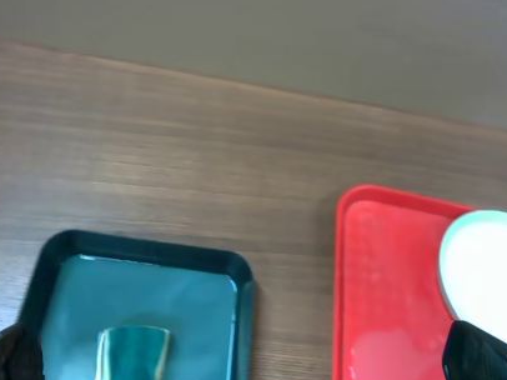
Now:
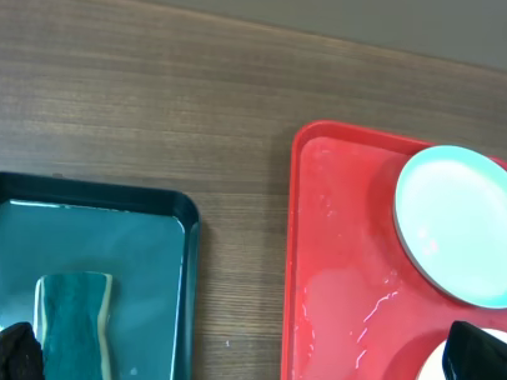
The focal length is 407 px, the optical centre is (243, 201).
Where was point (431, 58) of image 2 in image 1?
[468, 124]
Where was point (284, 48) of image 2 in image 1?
[327, 116]
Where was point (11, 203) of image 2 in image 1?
[81, 258]
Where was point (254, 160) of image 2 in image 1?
[301, 222]
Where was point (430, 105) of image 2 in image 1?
[469, 170]
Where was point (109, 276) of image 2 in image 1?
[167, 332]
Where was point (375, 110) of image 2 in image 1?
[415, 175]
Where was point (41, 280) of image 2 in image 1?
[106, 333]
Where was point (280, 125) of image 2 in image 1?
[325, 188]
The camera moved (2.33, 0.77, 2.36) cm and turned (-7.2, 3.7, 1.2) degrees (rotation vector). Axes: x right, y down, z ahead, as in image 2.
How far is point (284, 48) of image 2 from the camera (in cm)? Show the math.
Same point in image 1: (327, 116)
Lens distortion: small
With the camera's turn undone = (327, 116) rotated by (7.2, -3.7, -1.2) degrees = (300, 61)
Shift in x = 300 − 284 = 16 px
Pixels from centre = 300 − 243 = 57 px
Depth = (focal length × move right − pixels from centre × move ahead) / shift = (407 × 2.33 − 57 × 2.36) / 16 = (948.31 − 134.52) / 16 = 813.79 / 16 = 50.9 cm
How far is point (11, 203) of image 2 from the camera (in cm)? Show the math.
Same point in image 1: (81, 258)
Lens distortion: small
With the camera's turn undone = (81, 258) rotated by (7.2, -3.7, -1.2) degrees = (52, 211)
Shift in x = 52 − 11 = 41 px
Pixels from centre = 52 − 243 = -191 px
Depth = (focal length × move right − pixels from centre × move ahead) / shift = (407 × 2.33 − (-191) × 2.36) / 41 = (948.31 − (-450.76)) / 41 = 1399.07 / 41 = 34.1 cm
